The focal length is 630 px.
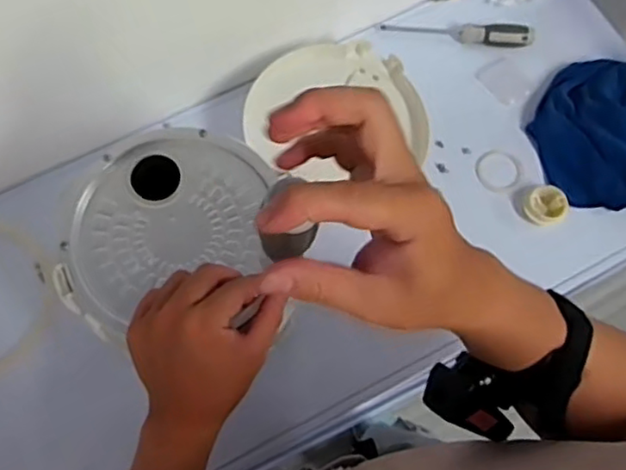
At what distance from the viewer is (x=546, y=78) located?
81.2cm

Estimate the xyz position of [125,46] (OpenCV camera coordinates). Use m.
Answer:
(-0.227, -0.227, 0.761)

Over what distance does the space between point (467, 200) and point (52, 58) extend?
0.520 metres

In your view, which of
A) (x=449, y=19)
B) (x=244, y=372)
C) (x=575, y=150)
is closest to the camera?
(x=244, y=372)

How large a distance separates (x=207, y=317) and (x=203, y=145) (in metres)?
0.171

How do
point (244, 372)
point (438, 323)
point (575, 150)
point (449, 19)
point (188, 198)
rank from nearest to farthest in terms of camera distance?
point (438, 323), point (244, 372), point (188, 198), point (575, 150), point (449, 19)

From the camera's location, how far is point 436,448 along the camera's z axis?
460 millimetres

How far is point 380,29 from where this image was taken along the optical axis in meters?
0.824

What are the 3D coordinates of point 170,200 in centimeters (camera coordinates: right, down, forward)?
(-12.2, -3.0, 53.3)

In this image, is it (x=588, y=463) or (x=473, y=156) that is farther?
(x=473, y=156)

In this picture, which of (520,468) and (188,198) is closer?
(520,468)

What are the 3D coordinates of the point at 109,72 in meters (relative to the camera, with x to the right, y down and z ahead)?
(-0.247, -0.197, 0.761)

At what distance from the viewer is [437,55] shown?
813 millimetres

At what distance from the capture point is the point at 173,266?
514 millimetres

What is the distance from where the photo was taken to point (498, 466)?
0.385 metres

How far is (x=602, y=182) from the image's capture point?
749 mm

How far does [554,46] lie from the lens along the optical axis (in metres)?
0.854

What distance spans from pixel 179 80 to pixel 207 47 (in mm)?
54

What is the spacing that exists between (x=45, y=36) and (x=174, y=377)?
0.484 metres

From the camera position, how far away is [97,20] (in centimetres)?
74.1

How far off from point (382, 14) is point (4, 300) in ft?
1.923

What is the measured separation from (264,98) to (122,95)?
7.28 inches

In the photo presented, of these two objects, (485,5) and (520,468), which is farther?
(485,5)
